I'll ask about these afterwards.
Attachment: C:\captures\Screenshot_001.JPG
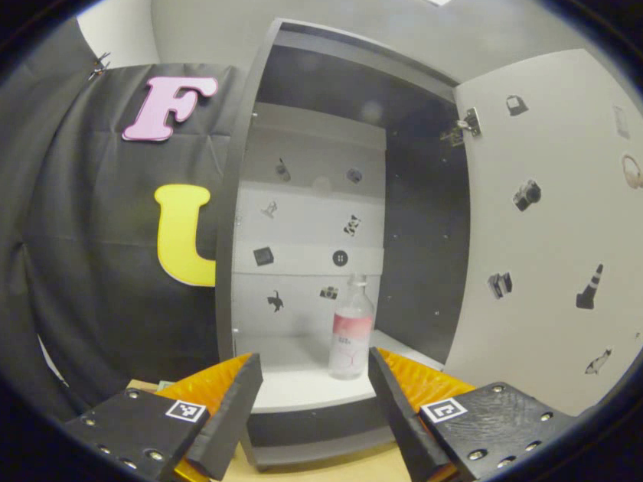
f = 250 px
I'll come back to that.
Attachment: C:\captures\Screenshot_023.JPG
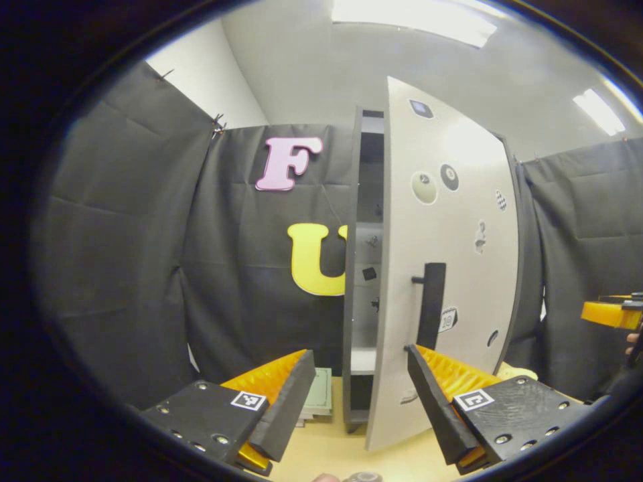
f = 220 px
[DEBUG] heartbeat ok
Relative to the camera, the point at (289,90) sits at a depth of 186.4 cm.
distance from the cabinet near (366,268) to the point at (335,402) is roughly 60.7 cm
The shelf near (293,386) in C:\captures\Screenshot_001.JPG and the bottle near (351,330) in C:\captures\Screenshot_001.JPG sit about 14.7 cm from each other.
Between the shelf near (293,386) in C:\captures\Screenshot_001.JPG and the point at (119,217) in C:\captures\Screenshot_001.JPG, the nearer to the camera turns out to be the shelf near (293,386) in C:\captures\Screenshot_001.JPG.
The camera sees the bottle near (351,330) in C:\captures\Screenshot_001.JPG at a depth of 36.1 cm.
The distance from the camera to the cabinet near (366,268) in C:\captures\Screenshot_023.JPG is 68.2 cm.
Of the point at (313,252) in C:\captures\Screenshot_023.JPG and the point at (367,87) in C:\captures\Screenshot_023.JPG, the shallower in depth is the point at (313,252) in C:\captures\Screenshot_023.JPG.
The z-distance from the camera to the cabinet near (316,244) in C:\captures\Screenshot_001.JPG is 58.1 cm.
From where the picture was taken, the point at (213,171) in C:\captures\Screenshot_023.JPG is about 98.6 cm away.
